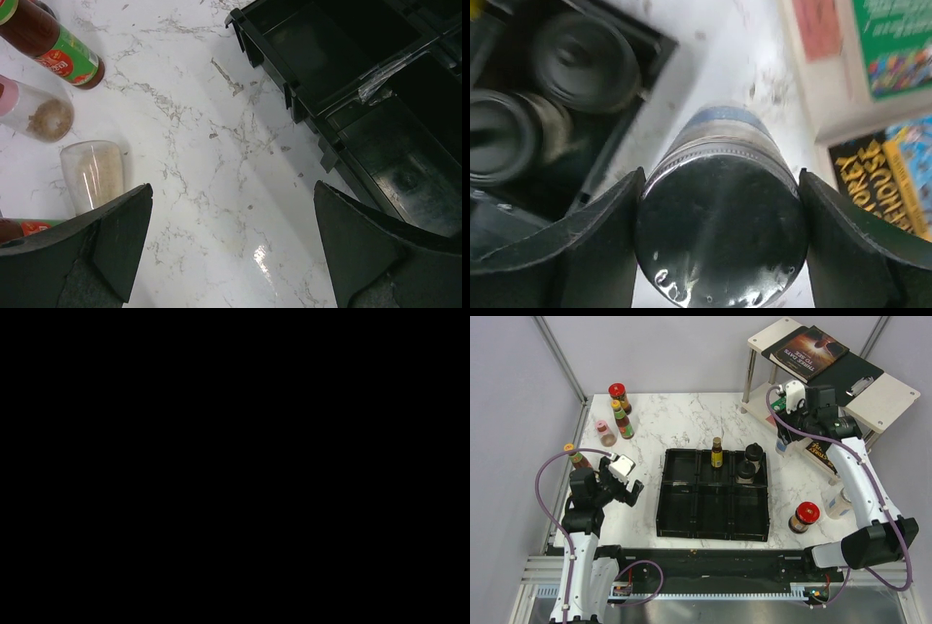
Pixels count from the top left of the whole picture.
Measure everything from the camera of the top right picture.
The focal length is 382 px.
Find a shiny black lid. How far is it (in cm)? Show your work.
Location: (720, 243)
Opposite edges: (636, 234), (806, 234)
Span in pixels = 806 − 636 = 170 px
Physical span ≈ 5.2 cm
Depth = focal length × physical span ÷ span in pixels = 382 × 5.2 ÷ 170 = 11.7 cm
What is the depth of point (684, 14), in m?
0.36
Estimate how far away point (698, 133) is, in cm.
14.2
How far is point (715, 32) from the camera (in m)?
0.37
